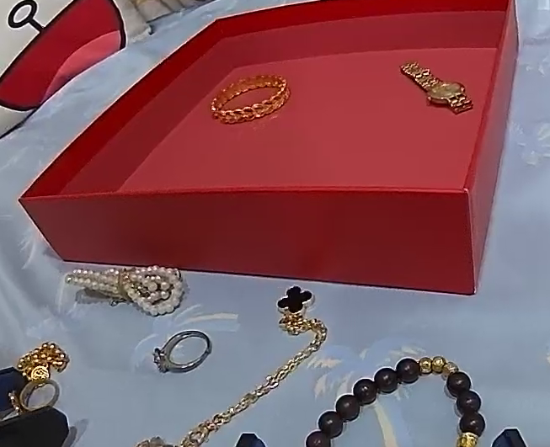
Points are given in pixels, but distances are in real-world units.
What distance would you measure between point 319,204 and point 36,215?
0.584 ft

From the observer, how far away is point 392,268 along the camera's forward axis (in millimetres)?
194

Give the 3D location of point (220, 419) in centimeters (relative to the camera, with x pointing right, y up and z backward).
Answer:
(-2.2, -7.0, -18.1)

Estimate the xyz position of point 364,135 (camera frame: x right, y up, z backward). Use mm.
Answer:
(50, 52, -298)

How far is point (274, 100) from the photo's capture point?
0.36m

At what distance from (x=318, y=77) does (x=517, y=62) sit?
0.470 ft

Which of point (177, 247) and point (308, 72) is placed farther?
point (308, 72)

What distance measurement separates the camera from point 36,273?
306 millimetres

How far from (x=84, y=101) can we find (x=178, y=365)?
0.42 metres

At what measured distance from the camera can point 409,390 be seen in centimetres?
16.5

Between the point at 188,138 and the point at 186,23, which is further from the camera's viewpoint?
the point at 186,23

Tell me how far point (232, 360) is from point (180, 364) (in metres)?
0.02

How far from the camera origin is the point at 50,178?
0.30 metres

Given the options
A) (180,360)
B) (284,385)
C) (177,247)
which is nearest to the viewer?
(284,385)

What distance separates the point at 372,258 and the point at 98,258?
0.16m

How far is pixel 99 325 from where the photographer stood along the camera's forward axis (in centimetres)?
24.6

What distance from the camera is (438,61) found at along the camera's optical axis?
347 mm

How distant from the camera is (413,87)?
1.073 ft

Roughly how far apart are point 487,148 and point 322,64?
0.23m

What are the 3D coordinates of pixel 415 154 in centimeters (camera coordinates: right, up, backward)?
(7.3, 3.8, -26.8)

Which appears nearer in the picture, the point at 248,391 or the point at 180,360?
the point at 248,391

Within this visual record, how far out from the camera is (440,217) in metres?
0.17

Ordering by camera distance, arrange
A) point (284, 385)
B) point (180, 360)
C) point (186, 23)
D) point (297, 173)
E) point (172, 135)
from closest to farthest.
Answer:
point (284, 385)
point (180, 360)
point (297, 173)
point (172, 135)
point (186, 23)
